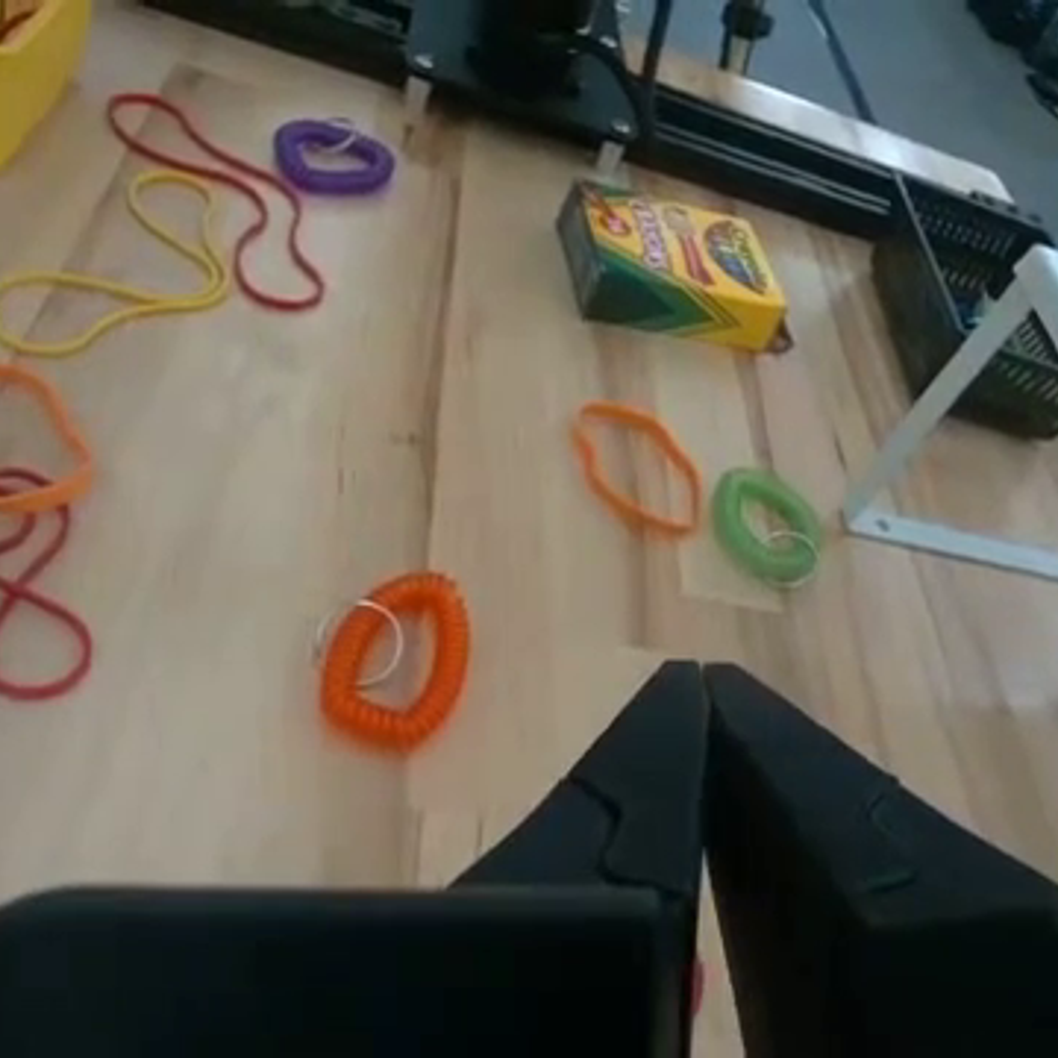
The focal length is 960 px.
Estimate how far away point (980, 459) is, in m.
0.480
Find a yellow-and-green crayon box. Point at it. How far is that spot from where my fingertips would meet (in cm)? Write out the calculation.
Where the fingertips would meet: pixel (716, 696), depth ≈ 10.9 cm
Yellow-and-green crayon box: pixel (674, 277), depth ≈ 42.9 cm
Forward = object depth − fingertip depth = 42.9 − 10.9 = 32.0 cm
Right of the fingertips ≈ 1.2 cm
Down from the fingertips ≈ -13.4 cm
Straight-line distance = √(forward² + right² + down²) = √(32.0² + 1.2² + (-13.4)²) = 34.7 cm
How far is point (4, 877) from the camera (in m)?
0.214
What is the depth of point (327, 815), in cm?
25.0
